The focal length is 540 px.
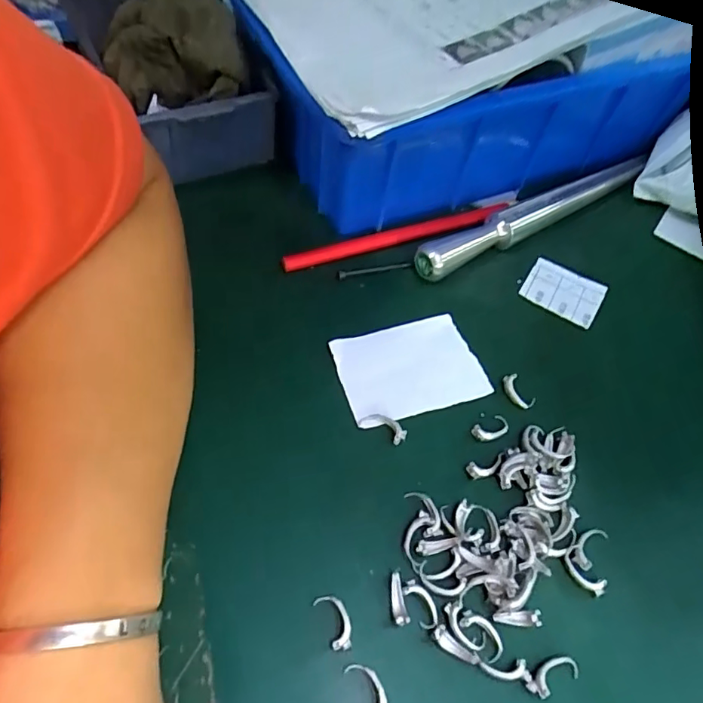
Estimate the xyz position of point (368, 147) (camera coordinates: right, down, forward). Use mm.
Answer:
(8, -100, 264)

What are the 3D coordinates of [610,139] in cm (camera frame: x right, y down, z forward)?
(17.6, -14.4, 36.6)

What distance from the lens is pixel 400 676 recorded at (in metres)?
0.215

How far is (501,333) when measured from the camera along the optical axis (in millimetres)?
307

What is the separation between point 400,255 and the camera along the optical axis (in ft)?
1.085

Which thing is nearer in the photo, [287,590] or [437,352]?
[287,590]

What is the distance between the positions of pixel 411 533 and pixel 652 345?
19.2 centimetres

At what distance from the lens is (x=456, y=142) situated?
29.7 cm

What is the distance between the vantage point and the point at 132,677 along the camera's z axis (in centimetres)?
17.6

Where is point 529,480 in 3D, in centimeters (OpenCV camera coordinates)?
(8.5, 6.2, 26.0)

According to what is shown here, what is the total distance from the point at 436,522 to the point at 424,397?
0.214 feet

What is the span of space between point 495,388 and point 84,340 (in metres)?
0.200

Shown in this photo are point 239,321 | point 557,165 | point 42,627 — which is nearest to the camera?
point 42,627

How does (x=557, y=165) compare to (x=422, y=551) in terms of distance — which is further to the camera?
(x=557, y=165)

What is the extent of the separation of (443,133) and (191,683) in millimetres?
277

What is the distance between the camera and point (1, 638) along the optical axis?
166 mm

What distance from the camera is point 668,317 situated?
338 millimetres

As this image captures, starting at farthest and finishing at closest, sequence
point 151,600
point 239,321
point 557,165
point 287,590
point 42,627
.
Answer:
1. point 557,165
2. point 239,321
3. point 287,590
4. point 151,600
5. point 42,627

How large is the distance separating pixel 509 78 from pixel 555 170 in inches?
4.36

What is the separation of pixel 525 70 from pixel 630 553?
0.243 meters

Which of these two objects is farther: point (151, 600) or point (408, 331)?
point (408, 331)

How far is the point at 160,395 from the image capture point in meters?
0.228

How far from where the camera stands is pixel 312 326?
0.965 feet
